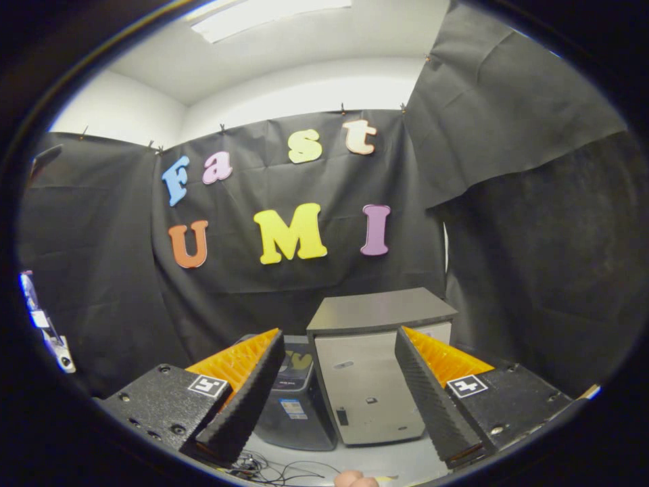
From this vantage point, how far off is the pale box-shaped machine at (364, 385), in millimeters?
about 479 mm
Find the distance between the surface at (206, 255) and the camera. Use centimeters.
about 119.0 cm
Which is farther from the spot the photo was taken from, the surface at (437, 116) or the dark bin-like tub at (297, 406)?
the surface at (437, 116)
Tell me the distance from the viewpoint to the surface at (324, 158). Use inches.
about 45.9 in
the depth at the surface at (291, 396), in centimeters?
about 50.4 cm
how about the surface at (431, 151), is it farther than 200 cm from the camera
nope
